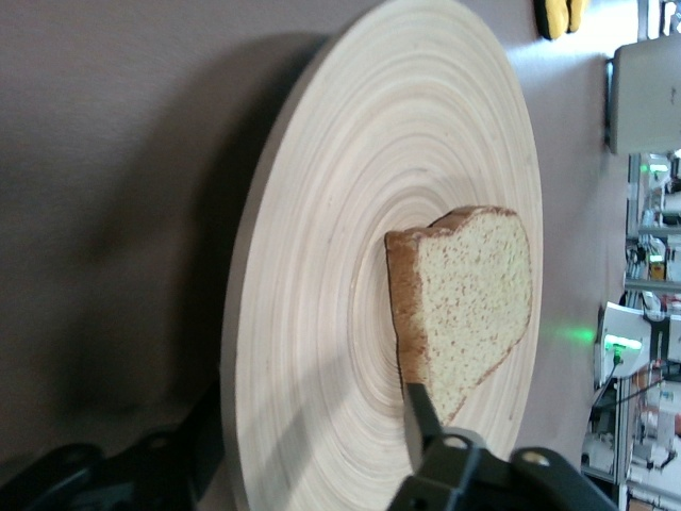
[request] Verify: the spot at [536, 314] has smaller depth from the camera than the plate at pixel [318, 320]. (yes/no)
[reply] No
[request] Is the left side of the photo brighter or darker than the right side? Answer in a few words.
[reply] Darker than the right side
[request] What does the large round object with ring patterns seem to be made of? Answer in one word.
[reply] Wood
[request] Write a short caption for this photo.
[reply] Bread slice on a round board
